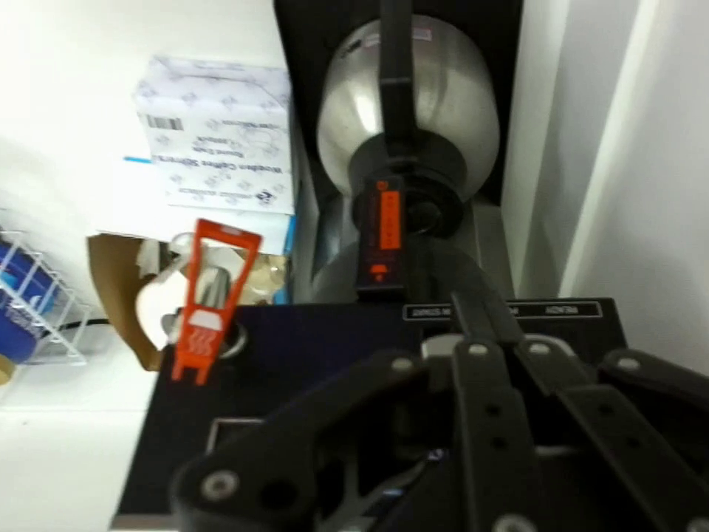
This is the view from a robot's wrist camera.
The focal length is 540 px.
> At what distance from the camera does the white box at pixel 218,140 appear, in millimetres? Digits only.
541
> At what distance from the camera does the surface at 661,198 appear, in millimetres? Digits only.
345
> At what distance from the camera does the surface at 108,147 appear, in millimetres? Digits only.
646
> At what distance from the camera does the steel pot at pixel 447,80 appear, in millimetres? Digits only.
455
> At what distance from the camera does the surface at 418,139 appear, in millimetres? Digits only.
423
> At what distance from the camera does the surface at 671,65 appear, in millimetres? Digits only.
319
